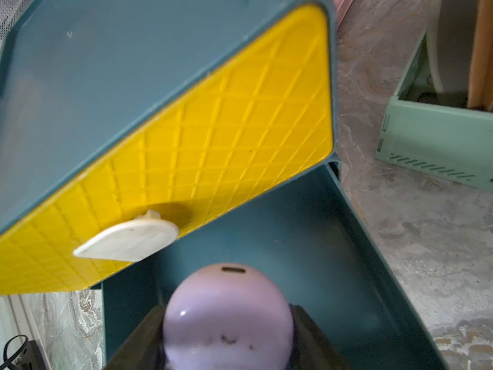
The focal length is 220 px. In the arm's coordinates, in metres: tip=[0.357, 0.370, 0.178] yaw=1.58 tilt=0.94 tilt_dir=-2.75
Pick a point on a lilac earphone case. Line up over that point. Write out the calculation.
Lilac earphone case: pixel (225, 324)
Where the gripper would land: (230, 317)
Gap right in the picture ≈ 0.010 m, after correcting for the viewing angle (in raw pixels, the point is left of the landing spot)
Gap up in the picture ≈ 0.001 m
Picture right, in the arm's axes = (cos(yaw), sin(yaw)) = (cos(1.58), sin(1.58)) = (-0.009, 1.000)
Picture up, in the arm's axes = (-sin(yaw), cos(yaw)) = (-1.000, -0.009)
Move = gap right × picture right + gap up × picture up = 0.010 × (-0.009, 1.000) + 0.001 × (-1.000, -0.009) = (-0.001, 0.010) m
Goal = tip + move = (0.357, 0.370) + (-0.001, 0.010) = (0.356, 0.380) m
Distance to move = √((-0.001)² + 0.010²) = 0.010 m
Already lined up (within 0.02 m)? 0.010 < 0.02, so yes
